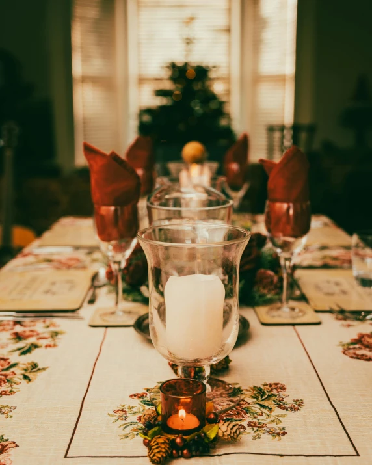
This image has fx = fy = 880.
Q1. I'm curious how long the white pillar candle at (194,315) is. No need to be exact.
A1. Tip to tip, the white pillar candle at (194,315) measures about 13 cm.

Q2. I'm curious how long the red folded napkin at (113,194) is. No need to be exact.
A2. Tip to tip, the red folded napkin at (113,194) measures about 17 cm.

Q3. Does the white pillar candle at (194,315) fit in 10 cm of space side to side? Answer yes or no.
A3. yes

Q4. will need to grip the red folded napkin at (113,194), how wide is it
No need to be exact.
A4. Width-wise, the red folded napkin at (113,194) comes in at 9 cm.

